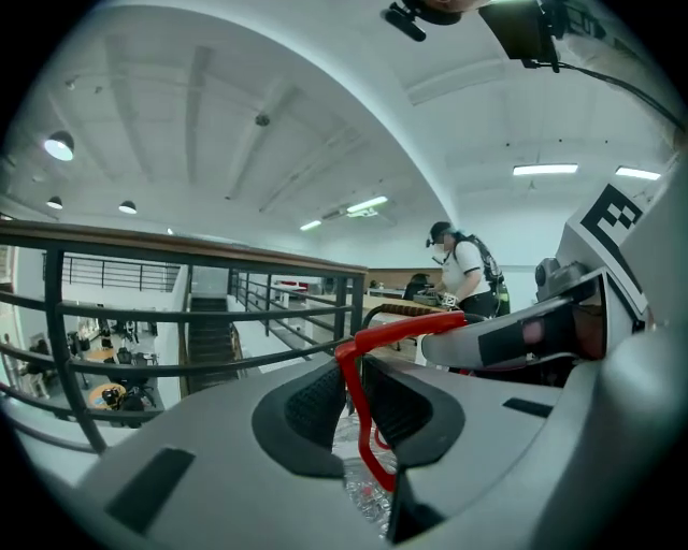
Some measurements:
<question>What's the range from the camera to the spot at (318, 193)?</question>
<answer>4.328 meters</answer>
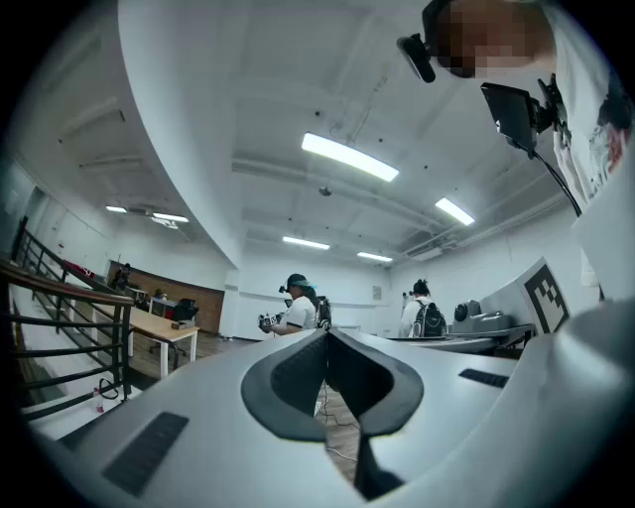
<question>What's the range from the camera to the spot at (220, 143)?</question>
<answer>1.606 meters</answer>
